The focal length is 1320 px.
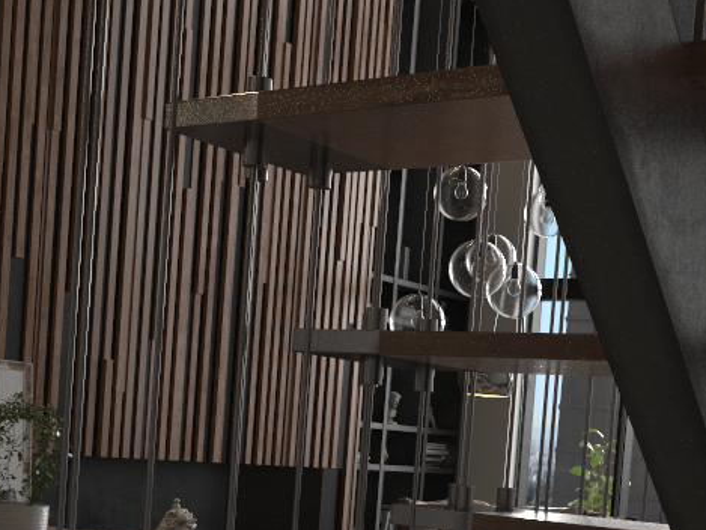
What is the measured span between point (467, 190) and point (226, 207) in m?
2.32

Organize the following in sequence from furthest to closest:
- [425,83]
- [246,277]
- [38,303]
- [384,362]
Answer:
[38,303]
[384,362]
[246,277]
[425,83]

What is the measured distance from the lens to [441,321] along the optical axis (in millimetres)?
5654

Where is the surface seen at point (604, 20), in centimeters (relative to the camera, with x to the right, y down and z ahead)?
(19, -18, 103)

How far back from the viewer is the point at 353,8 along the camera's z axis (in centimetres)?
884

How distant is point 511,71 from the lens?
105 centimetres

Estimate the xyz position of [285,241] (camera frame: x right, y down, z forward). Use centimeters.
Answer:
(-41, -13, 823)

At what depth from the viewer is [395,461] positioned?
9755 mm

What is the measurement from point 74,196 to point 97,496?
176 centimetres

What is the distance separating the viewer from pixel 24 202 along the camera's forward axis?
6.74m

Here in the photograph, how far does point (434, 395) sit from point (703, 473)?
8987mm

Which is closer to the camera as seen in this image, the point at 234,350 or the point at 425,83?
the point at 425,83

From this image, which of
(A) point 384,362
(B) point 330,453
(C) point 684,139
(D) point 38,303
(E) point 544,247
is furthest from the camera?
(E) point 544,247

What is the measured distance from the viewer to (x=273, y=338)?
26.7 ft

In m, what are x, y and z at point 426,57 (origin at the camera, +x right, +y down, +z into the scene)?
(0.55, -1.49, 10.14)

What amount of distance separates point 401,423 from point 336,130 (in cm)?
842

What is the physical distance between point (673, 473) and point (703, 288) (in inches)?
7.6

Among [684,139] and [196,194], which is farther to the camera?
[196,194]

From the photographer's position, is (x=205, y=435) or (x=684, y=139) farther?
(x=205, y=435)

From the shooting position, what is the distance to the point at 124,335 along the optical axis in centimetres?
718

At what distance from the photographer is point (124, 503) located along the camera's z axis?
25.4ft

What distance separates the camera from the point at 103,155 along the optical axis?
7.16 meters

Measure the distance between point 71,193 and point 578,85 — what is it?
20.3ft
